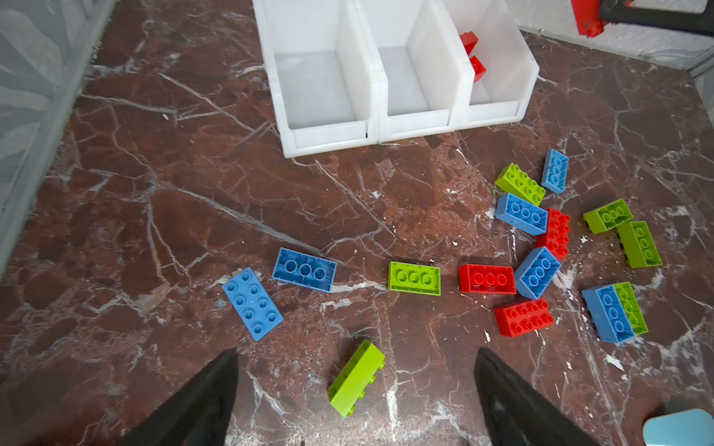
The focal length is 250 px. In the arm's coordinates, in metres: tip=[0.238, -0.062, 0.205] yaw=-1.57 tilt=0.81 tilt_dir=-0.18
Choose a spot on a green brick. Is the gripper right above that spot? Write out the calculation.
Green brick: at (357, 378)
Going straight down, the gripper lands at: (319, 332)
Error right in the image ≈ 0.037 m
Error up in the image ≈ -0.038 m
Image right, in the arm's axes = (cos(yaw), sin(yaw)) = (cos(-1.57), sin(-1.57)) = (0.001, -1.000)
Image up, in the arm's axes = (-sin(yaw), cos(yaw)) = (1.000, 0.001)
Move = error right · image right + error up · image up = 0.037 · (0.001, -1.000) + (-0.038) · (1.000, 0.001) = (-0.038, -0.037) m
Target = tip + move = (0.238, -0.062) + (-0.038, -0.037) = (0.200, -0.099) m
Length of the move = √((-0.038)² + (-0.037)²) = 0.053 m
Lined up (within 0.02 m)? 0.053 ≥ 0.02, so no
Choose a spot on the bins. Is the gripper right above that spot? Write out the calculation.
Bins: at (417, 120)
Going straight down, the gripper lands at: (319, 332)
Error right in the image ≈ 0.117 m
Error up in the image ≈ 0.243 m
Image right, in the arm's axes = (cos(yaw), sin(yaw)) = (cos(-1.57), sin(-1.57)) = (0.001, -1.000)
Image up, in the arm's axes = (-sin(yaw), cos(yaw)) = (1.000, 0.001)
Move = error right · image right + error up · image up = 0.117 · (0.001, -1.000) + 0.243 · (1.000, 0.001) = (0.243, -0.117) m
Target = tip + move = (0.238, -0.062) + (0.243, -0.117) = (0.481, -0.179) m
Length of the move = √(0.243² + (-0.117)²) = 0.270 m
Lined up (within 0.02 m)? 0.270 ≥ 0.02, so no
